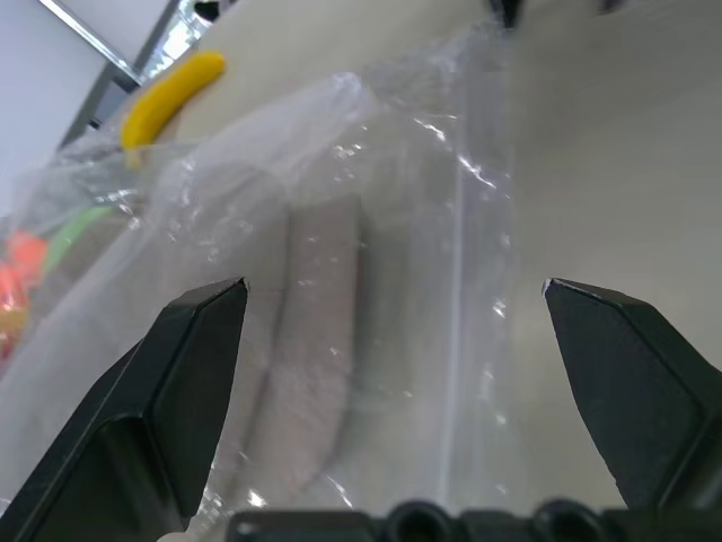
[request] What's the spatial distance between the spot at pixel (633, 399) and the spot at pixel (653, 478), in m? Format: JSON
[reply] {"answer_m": 0.012}
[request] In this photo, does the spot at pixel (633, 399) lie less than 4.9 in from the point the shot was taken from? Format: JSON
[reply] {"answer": true}
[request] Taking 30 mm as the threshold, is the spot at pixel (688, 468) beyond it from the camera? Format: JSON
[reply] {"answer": true}
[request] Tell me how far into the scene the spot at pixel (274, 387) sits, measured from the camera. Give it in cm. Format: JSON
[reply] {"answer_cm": 14.8}
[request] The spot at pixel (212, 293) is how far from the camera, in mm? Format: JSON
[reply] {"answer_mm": 88}
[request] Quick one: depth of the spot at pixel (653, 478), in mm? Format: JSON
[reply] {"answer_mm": 68}
